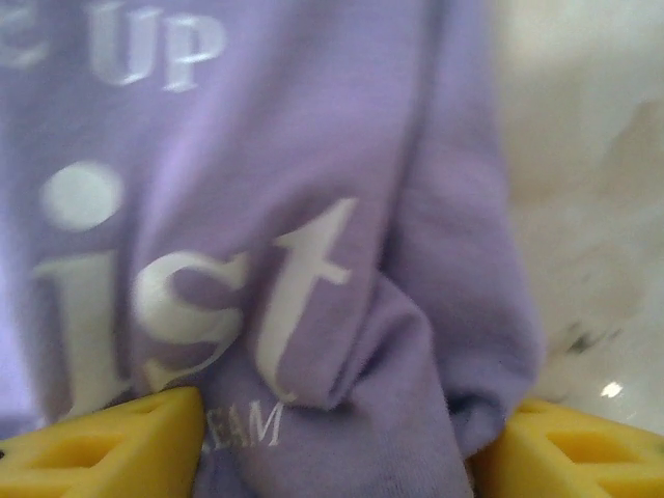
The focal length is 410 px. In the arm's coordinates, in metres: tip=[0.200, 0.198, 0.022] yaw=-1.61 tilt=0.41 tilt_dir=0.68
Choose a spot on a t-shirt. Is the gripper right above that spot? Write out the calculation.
T-shirt: at (254, 189)
Spot straight below the gripper: (334, 407)
Gap right in the image ~ -0.012 m
Gap up in the image ~ 0.050 m
Image right, in the arm's axes = (cos(yaw), sin(yaw)) = (cos(-1.61), sin(-1.61)) = (-0.039, -0.999)
Image up, in the arm's axes = (-sin(yaw), cos(yaw)) = (0.999, -0.039)
Move = gap right * image right + gap up * image up = -0.012 * (-0.039, -0.999) + 0.050 * (0.999, -0.039) = (0.050, 0.010) m
Target = tip + move = (0.200, 0.198) + (0.050, 0.010) = (0.250, 0.208) m
Length of the move = sqrt(0.050**2 + 0.010**2) = 0.051 m
Lined up (within 0.02 m)? 0.051 >= 0.02, so no
